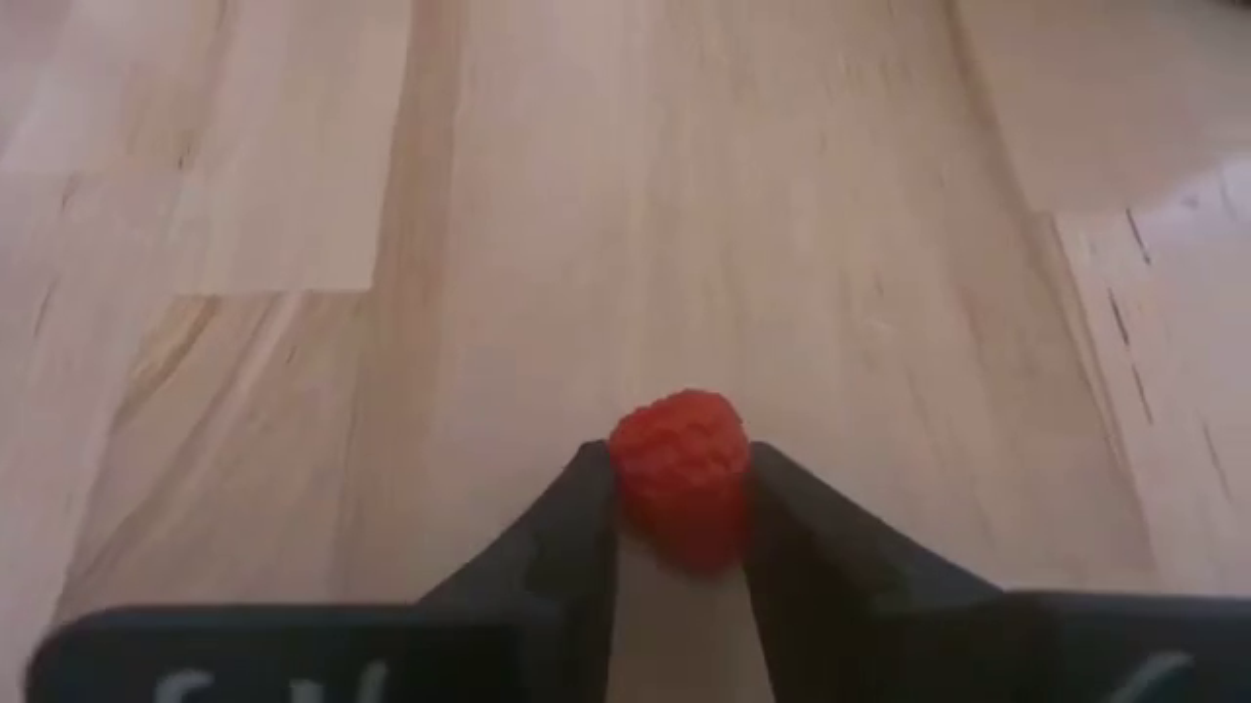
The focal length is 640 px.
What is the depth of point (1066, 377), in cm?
11.8
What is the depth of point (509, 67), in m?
0.153
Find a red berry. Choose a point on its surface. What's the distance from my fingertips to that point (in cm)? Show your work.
Where the fingertips would meet: pixel (681, 464), depth ~ 10.9 cm
Red berry: pixel (681, 465), depth ~ 9.7 cm
Ahead = object depth - fingertip depth = 9.7 - 10.9 = -1.2 cm
Right of the fingertips ~ -0.1 cm
Down from the fingertips ~ -0.2 cm
Distance = sqrt(ahead**2 + right**2 + down**2) = sqrt((-1.2)**2 + (-0.1)**2 + (-0.2)**2) = 1.2 cm
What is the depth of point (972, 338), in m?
0.121
